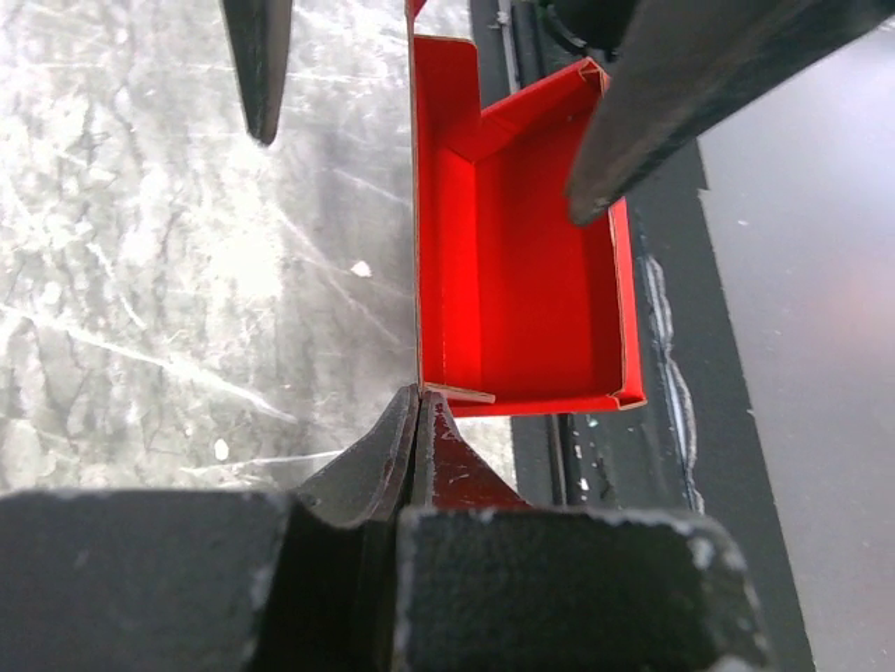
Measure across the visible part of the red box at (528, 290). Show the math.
Physical size ≈ 12.8 cm
Opposite edges: (523, 90), (532, 411)
Apparent size = √((532 - 523)² + (411 - 90)²) = 321 px
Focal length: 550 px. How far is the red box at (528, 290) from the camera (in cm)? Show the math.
Distance = focal length · physical size / apparent size = 550 · 12.8 / 321 = 21.9 cm
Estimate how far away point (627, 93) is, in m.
0.128
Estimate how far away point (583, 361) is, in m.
0.207
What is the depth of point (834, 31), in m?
0.091
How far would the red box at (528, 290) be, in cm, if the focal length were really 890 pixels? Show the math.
Distance = focal length · physical size / apparent size = 890 · 12.8 / 321 = 35.5 cm
